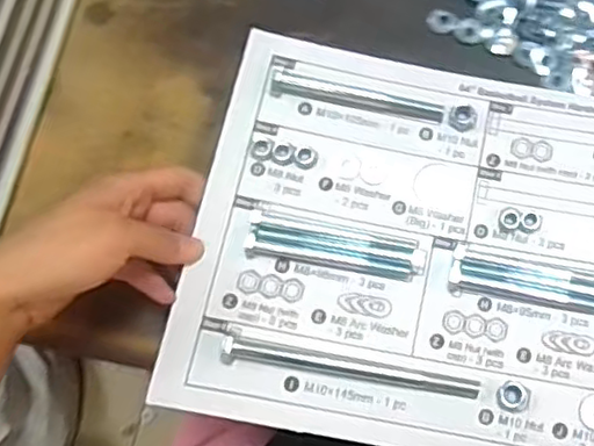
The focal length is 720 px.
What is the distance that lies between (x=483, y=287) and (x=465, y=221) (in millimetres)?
44

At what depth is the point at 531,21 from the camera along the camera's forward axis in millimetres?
487

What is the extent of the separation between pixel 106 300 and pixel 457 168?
0.24 m

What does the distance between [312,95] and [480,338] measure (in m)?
0.19

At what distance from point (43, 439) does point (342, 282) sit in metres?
0.86

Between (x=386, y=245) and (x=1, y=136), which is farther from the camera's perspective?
(x=1, y=136)

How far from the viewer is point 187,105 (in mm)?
533

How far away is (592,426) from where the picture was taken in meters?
0.40

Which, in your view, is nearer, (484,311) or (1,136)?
(484,311)

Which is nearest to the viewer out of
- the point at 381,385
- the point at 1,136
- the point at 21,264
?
the point at 21,264

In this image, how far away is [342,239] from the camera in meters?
0.45

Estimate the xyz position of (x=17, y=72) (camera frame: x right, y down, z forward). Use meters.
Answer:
(-0.183, -0.102, 0.535)

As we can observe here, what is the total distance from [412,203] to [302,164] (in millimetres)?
74

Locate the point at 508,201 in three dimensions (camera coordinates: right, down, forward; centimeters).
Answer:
(13.5, -1.4, 44.1)

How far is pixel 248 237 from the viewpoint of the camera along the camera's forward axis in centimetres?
44.8

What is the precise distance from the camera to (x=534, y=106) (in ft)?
1.49

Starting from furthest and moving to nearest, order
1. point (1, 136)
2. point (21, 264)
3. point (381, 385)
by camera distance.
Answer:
point (1, 136) > point (381, 385) > point (21, 264)

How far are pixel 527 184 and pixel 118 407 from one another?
94.3 centimetres

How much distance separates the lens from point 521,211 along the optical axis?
438 millimetres

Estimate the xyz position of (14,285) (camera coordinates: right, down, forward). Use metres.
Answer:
(-0.134, 0.030, 0.389)

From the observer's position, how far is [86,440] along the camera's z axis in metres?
1.21

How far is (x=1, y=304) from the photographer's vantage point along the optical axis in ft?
1.28

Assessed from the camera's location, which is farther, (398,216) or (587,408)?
(398,216)
